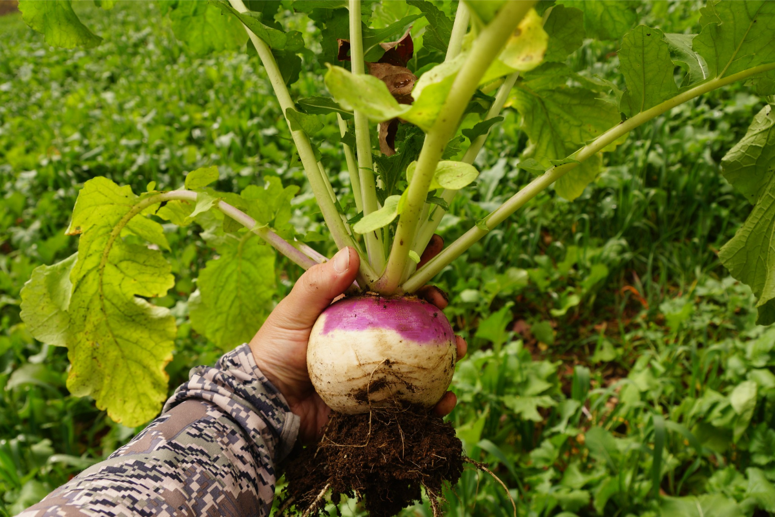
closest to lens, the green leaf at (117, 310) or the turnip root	turnip root
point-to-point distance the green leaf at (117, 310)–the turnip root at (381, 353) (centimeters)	21.4
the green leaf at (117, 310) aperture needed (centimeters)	6.9
